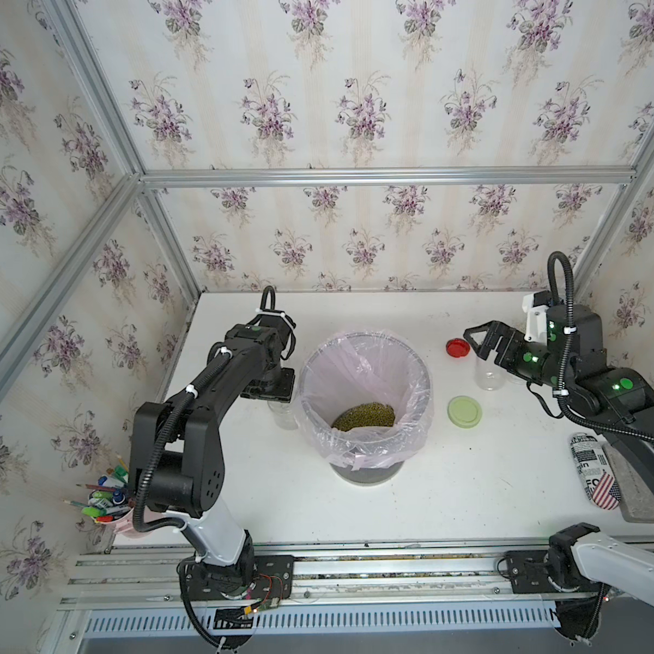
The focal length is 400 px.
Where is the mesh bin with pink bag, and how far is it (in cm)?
(364, 404), 95.2 cm
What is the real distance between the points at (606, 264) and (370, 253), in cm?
68.3
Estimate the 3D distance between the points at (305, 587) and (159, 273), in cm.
85.1
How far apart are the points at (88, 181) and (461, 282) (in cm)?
98.4
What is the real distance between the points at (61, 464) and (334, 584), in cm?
55.5
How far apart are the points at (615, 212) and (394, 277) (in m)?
0.62
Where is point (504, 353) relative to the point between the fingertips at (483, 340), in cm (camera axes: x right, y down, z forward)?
0.5, 1.7, -10.8
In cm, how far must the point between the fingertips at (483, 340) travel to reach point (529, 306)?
11.1
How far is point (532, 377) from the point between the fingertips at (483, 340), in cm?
14.3
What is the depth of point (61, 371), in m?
0.74
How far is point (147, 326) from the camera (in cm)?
101.0
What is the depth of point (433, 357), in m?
1.08
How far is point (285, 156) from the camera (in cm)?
95.9
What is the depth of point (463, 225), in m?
1.12
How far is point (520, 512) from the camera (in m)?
0.83
